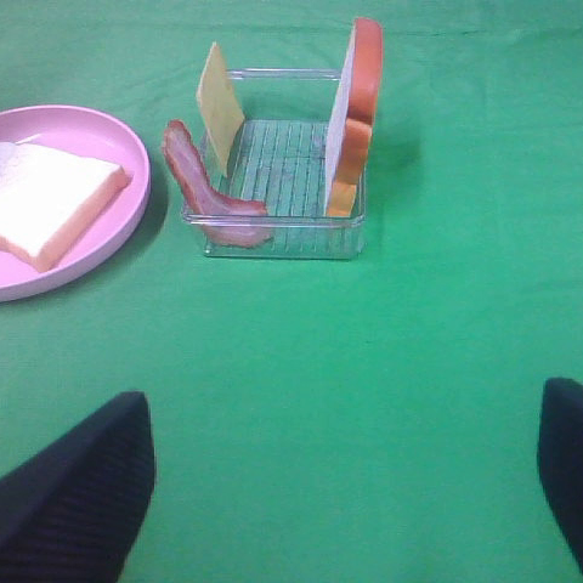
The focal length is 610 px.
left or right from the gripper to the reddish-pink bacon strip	left
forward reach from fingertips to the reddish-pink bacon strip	34cm
